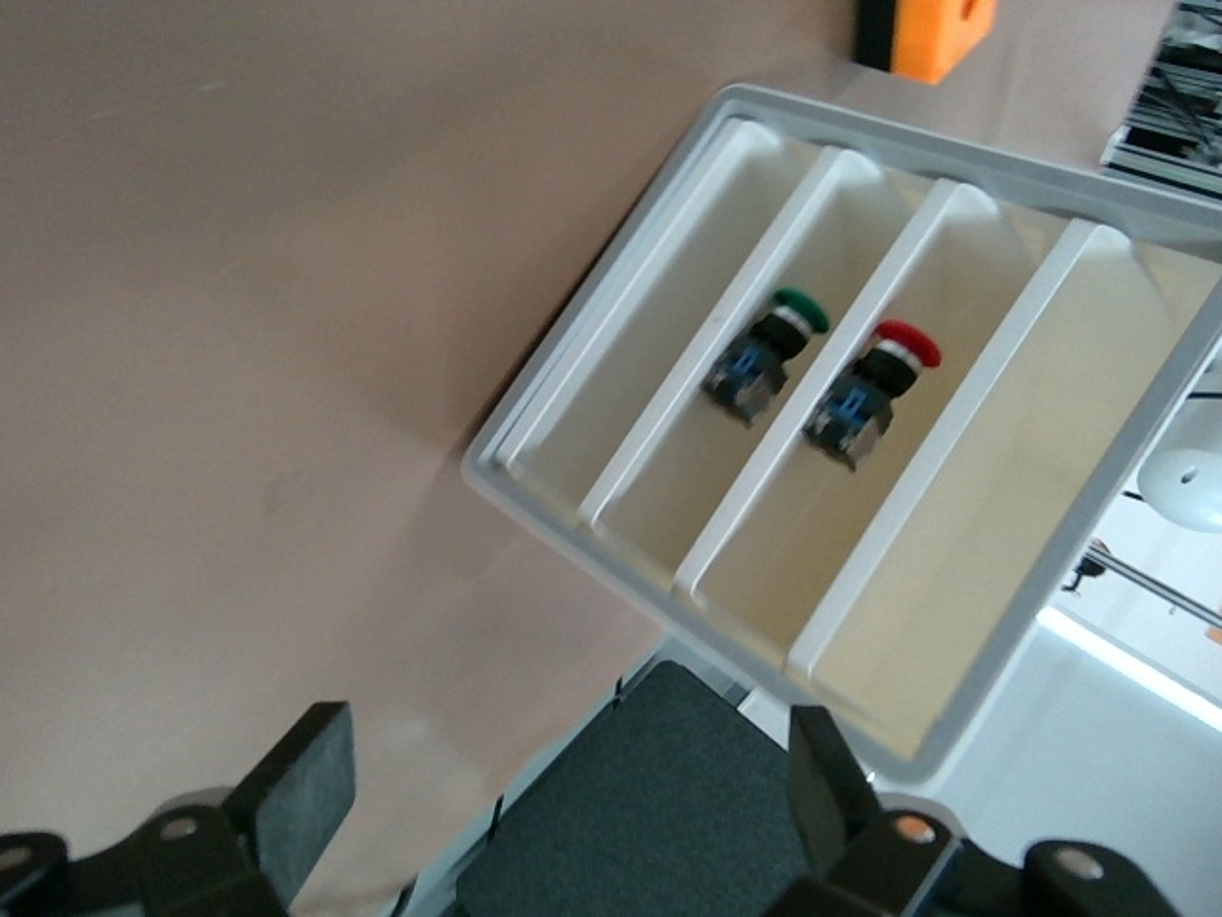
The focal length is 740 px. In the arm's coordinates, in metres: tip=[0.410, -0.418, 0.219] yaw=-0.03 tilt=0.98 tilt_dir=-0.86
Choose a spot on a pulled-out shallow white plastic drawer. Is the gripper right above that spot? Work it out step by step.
Pulled-out shallow white plastic drawer: pixel (875, 591)
Where the gripper would land: (159, 348)
Gap right in the picture: about 0.180 m
Gap up in the picture: about -0.115 m
Picture right, in the arm's axes = (cos(yaw), sin(yaw)) = (cos(-0.03), sin(-0.03)) = (1.000, -0.030)
Picture up, in the arm's axes = (-sin(yaw), cos(yaw)) = (0.030, 1.000)
Move = gap right * picture right + gap up * picture up = 0.180 * (1.000, -0.030) + (-0.115) * (0.030, 1.000) = (0.177, -0.120) m
Goal = tip + move = (0.410, -0.418) + (0.177, -0.120) = (0.587, -0.538) m
Distance to move = sqrt(0.177^2 + (-0.120)^2) = 0.214 m
Lined up (within 0.02 m)? 0.214 >= 0.02, so no
